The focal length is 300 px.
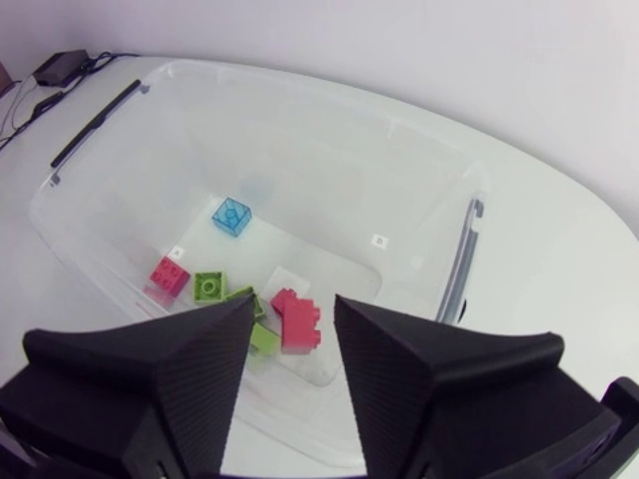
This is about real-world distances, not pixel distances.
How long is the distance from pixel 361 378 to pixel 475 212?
0.126 meters

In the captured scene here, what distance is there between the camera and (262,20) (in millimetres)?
416

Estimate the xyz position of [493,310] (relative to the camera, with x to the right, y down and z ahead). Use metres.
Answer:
(0.201, 0.084, 0.303)

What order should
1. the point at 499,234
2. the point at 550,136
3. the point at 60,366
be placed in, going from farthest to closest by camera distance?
the point at 550,136
the point at 499,234
the point at 60,366

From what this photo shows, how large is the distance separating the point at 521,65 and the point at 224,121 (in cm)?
41.7

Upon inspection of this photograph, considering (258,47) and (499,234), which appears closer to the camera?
(499,234)

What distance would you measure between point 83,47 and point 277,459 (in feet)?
3.635

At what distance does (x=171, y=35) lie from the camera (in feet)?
1.604

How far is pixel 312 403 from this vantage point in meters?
0.260

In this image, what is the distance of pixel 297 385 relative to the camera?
268 millimetres

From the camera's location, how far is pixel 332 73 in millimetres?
476

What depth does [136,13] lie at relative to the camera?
444mm

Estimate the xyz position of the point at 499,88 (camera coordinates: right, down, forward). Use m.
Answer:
(0.286, -0.228, 0.367)

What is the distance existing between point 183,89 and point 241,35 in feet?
1.091

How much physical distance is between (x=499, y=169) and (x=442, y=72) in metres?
0.174

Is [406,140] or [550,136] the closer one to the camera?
[406,140]

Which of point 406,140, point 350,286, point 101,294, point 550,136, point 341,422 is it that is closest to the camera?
point 101,294

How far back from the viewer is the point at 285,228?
33.7 cm

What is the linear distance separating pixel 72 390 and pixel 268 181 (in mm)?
266

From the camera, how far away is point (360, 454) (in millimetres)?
236

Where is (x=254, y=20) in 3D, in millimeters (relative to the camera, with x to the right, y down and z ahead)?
(-107, -382, 420)

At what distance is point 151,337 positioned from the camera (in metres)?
0.051

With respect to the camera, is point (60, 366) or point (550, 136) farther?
point (550, 136)
